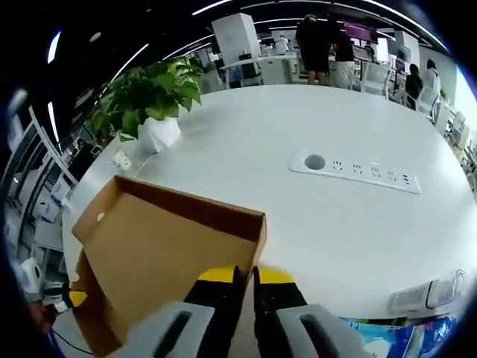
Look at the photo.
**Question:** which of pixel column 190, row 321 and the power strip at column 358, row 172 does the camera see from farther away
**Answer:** The power strip at column 358, row 172

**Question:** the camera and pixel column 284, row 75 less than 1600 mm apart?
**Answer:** No

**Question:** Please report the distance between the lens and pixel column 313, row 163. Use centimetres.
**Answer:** 27.6 cm

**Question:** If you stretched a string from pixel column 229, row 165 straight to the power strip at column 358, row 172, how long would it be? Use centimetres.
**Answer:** 26.2 cm

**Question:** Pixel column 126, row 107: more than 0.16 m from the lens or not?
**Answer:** Yes

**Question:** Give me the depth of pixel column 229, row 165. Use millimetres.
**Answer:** 326 mm

